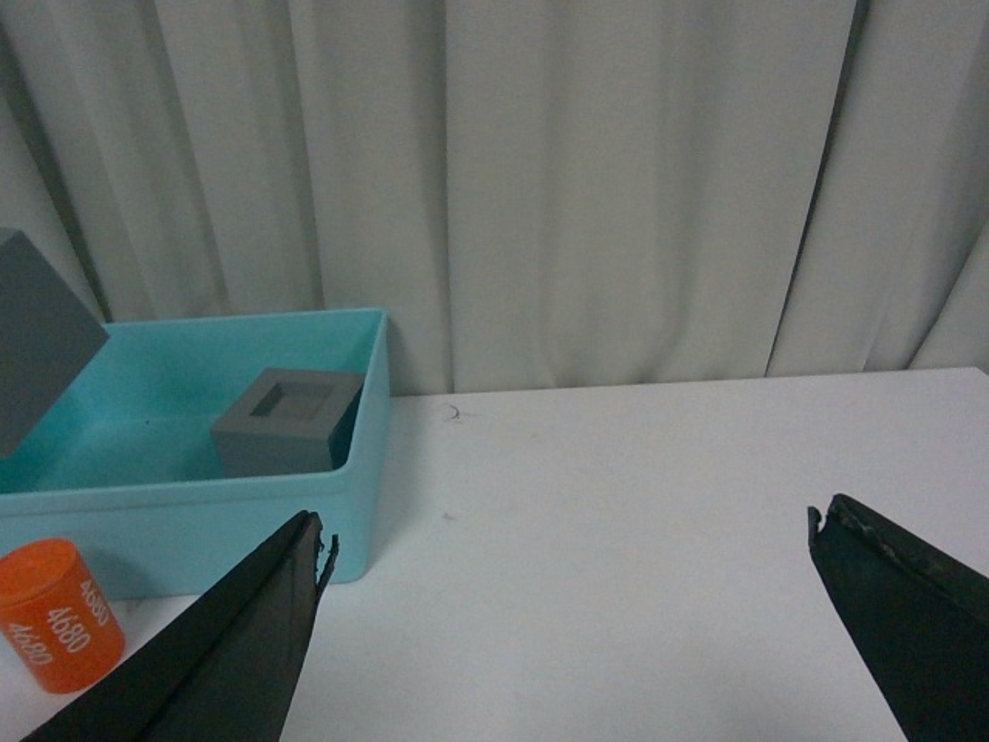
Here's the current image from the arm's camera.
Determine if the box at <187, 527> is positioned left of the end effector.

yes

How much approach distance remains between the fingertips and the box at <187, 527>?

The approach depth from the fingertips to the box at <187, 527> is about 20 centimeters.

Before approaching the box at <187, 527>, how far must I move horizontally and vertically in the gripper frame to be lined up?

To center the box at <187, 527> on the tool axis, the gripper moves 20 centimeters to the left and 20 centimeters down.

